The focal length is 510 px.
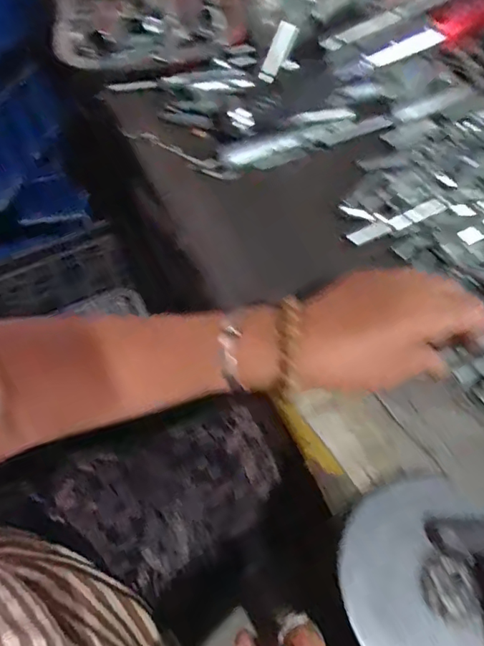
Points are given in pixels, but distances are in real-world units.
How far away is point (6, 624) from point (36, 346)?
6.02 inches

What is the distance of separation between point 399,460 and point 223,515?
16.7 centimetres

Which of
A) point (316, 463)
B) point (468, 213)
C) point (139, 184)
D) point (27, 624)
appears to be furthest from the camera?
point (139, 184)

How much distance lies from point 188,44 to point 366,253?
0.266 meters

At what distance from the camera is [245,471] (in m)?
0.438

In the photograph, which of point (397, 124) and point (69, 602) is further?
point (397, 124)

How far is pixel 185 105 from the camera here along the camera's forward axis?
50.1cm

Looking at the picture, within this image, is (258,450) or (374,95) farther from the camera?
(374,95)

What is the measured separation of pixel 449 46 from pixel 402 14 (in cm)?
5.8

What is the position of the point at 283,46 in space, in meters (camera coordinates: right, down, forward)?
(0.040, -0.267, 0.486)

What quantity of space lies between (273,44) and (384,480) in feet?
1.326

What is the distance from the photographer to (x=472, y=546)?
32.2 centimetres

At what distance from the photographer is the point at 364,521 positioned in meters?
0.334

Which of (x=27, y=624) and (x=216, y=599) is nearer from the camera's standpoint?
(x=27, y=624)

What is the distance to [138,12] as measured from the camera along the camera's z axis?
0.474 metres

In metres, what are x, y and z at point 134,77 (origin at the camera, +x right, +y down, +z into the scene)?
(-0.108, -0.246, 0.504)

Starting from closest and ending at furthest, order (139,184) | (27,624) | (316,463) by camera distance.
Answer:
(27,624), (316,463), (139,184)

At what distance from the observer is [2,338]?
327 mm

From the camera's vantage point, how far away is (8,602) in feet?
0.918

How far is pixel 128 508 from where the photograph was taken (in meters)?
0.443

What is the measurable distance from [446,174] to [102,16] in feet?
1.151

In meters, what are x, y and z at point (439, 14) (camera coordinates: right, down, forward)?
(0.184, -0.288, 0.473)

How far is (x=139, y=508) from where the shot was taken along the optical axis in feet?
1.448
